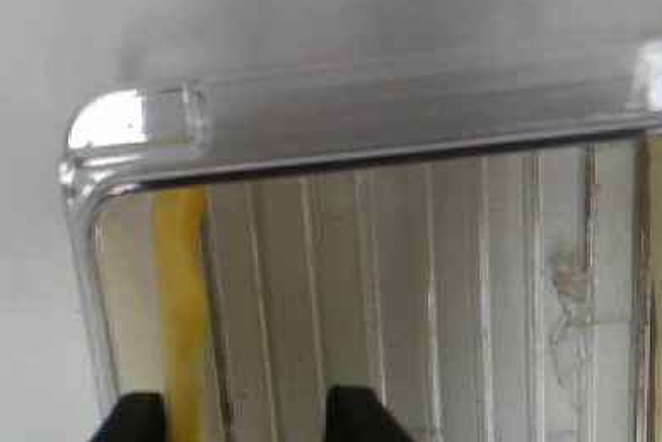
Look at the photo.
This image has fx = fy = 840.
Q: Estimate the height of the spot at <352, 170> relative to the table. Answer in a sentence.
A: It's 0.000 m up.
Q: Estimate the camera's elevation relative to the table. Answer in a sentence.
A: The camera is at 0.165 m.
